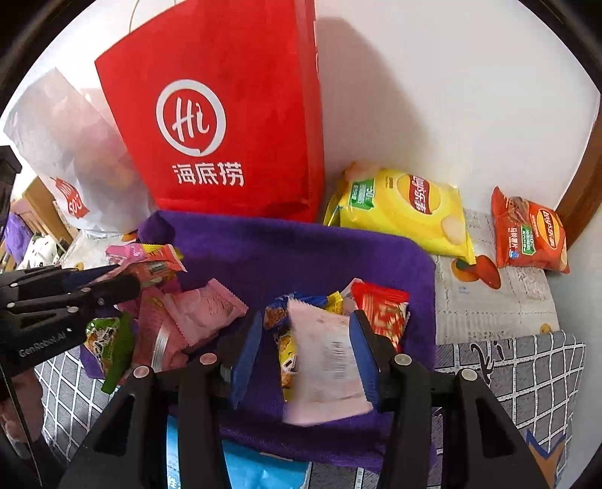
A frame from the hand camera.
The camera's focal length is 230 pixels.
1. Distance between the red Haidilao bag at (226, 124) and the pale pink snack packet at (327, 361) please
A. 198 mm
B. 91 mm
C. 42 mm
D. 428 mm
A
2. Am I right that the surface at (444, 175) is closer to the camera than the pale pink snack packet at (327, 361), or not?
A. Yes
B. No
B
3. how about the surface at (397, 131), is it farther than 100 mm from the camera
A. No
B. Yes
B
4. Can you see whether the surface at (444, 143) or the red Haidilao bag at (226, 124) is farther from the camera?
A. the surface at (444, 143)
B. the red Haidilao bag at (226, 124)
A
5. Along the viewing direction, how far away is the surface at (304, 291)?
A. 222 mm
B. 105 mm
A
